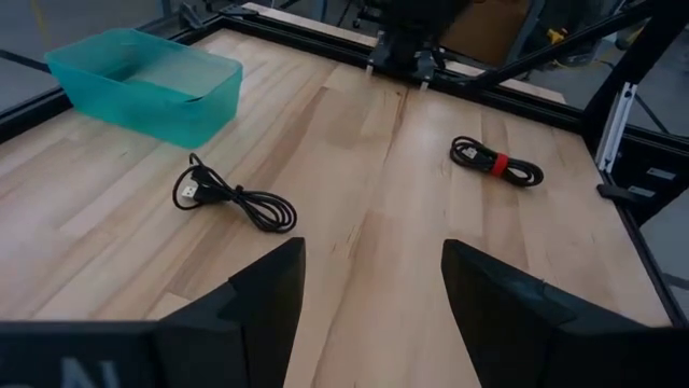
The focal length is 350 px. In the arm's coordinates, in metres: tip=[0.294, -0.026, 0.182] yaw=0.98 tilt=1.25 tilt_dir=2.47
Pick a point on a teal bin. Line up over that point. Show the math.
Teal bin: at (162, 107)
Spot straight below the gripper: below the picture
Offset right in the picture ≈ -0.191 m
Offset up in the picture ≈ 0.284 m
Picture right, in the arm's axes = (cos(yaw), sin(yaw)) = (cos(0.98), sin(0.98)) = (0.557, 0.830)
Picture up, in the arm's axes = (-sin(yaw), cos(yaw)) = (-0.830, 0.557)
Move = offset right · picture right + offset up · picture up = -0.191 · (0.557, 0.830) + 0.284 · (-0.830, 0.557) = (-0.342, 0.000) m
New position = tip + move = (0.294, -0.026) + (-0.342, 0.000) = (-0.048, -0.026) m
Distance to move = √((-0.342)² + 0.000²) = 0.342 m
Lined up to begin with (within 0.02 m)? 0.342 ≥ 0.02, so no
